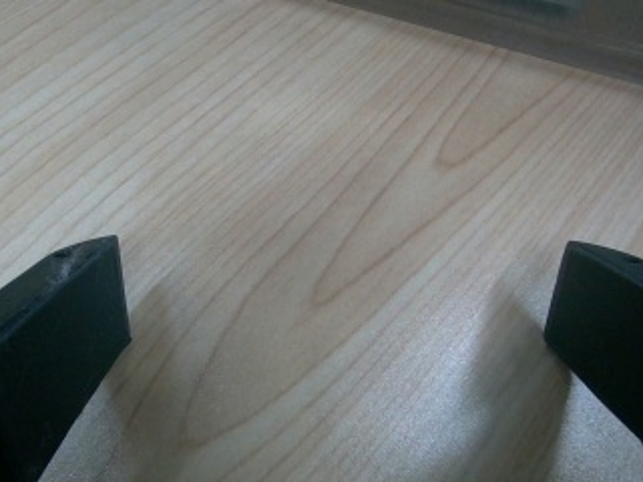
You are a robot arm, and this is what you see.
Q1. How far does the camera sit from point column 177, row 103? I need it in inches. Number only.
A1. 4.8

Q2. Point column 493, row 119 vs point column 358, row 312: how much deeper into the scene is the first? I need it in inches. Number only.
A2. 1.0

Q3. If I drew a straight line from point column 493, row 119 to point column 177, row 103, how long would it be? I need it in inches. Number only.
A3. 3.5

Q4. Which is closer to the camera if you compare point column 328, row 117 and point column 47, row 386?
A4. point column 47, row 386

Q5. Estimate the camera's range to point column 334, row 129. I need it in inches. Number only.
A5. 4.7

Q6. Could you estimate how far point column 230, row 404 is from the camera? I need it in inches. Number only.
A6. 3.5

